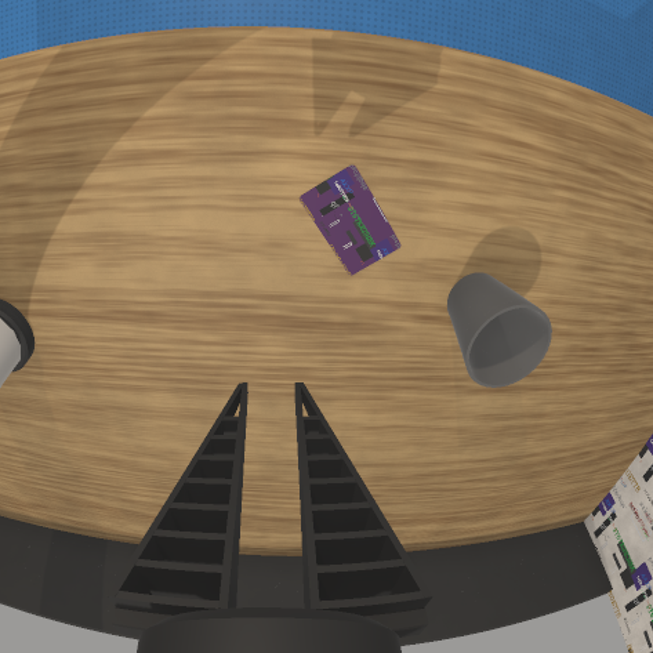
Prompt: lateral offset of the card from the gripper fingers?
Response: I'd say 6.7 cm right.

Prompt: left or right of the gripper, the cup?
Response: Right.

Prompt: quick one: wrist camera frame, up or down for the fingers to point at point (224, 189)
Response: Needs to go up.

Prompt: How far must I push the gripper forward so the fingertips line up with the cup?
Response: 15.6 cm more.

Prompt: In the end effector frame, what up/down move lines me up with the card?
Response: 2.2 cm up in the tool frame.

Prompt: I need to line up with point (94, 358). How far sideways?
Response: Should be 19.1 cm left.

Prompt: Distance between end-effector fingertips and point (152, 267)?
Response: Point (152, 267) is 22.3 cm away.

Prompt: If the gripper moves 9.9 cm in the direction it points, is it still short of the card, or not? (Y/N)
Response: Y

